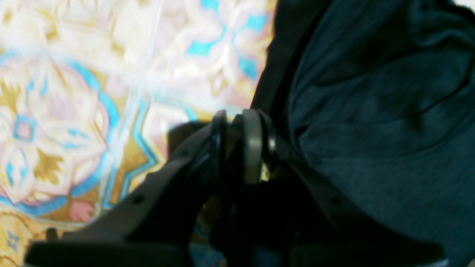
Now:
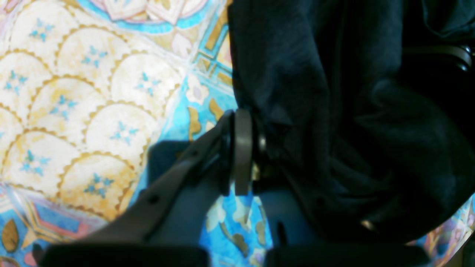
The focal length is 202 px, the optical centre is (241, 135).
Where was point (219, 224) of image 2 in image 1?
out of view
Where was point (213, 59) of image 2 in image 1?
hidden
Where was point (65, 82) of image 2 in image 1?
out of view
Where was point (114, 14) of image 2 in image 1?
[17, 199]
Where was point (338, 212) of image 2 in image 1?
on the gripper
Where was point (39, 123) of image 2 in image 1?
out of view
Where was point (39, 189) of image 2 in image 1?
out of view
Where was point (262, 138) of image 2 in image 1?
on the gripper
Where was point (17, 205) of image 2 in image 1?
out of view
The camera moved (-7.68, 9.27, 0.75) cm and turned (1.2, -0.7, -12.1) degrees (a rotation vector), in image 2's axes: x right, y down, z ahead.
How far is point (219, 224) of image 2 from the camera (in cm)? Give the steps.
In image 1: out of view, so can't triangulate
Depth ≈ 14.7 cm
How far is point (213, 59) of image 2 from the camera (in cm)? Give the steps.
In image 1: hidden, so can't triangulate
Depth ≈ 14.5 cm
